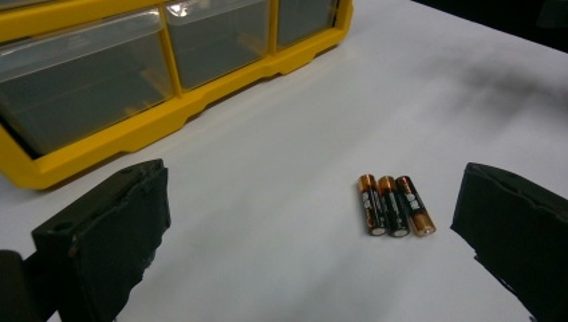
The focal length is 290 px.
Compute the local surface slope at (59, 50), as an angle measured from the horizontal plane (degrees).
68 deg
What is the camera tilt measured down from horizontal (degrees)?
48 deg
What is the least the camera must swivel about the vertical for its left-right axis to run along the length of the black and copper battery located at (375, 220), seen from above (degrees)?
89 deg
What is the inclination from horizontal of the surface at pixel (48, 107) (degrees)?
89 deg
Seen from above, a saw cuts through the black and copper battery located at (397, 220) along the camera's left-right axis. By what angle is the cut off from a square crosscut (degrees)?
5 deg
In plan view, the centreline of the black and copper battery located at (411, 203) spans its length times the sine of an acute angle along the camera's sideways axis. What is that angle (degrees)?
14 deg
